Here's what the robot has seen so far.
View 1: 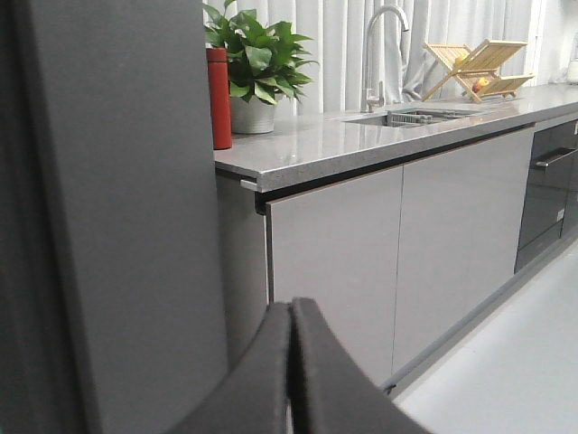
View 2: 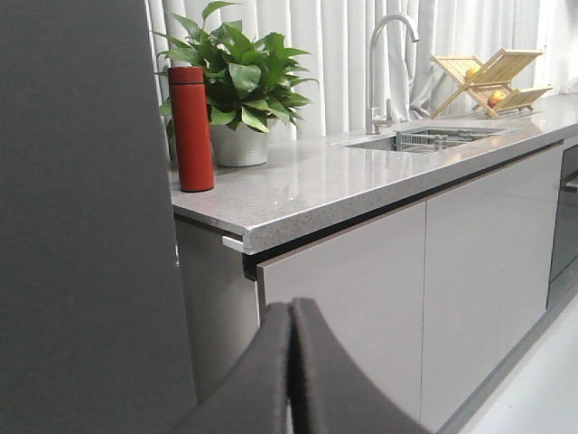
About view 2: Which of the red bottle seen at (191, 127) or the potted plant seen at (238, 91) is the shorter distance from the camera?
red bottle
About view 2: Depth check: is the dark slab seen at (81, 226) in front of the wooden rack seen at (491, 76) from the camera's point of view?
yes
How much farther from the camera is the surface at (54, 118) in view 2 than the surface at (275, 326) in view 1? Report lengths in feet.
1.0
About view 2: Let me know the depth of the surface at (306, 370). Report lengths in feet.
0.3
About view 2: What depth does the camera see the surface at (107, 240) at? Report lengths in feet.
1.5
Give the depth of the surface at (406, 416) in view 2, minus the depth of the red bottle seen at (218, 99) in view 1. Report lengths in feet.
-3.1
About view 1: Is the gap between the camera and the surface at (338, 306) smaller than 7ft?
yes
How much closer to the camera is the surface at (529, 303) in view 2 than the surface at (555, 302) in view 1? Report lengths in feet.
1.7
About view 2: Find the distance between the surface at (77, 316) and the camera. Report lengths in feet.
1.5
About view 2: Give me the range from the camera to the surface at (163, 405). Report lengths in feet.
1.8
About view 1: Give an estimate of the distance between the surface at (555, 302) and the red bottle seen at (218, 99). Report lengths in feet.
6.7
